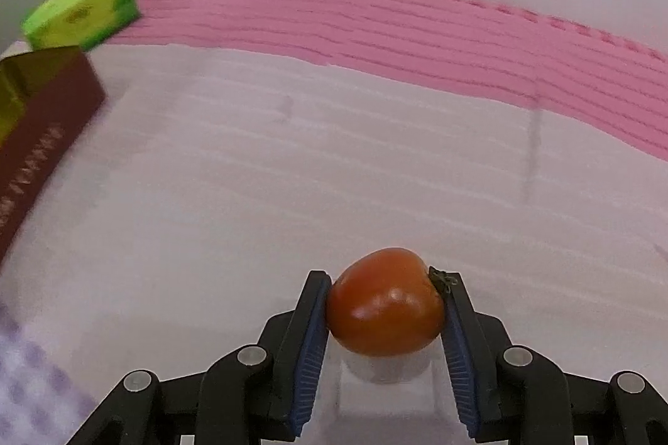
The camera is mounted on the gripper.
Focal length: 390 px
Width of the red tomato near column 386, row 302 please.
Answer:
3.3cm
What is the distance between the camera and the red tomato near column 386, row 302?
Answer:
10.2cm
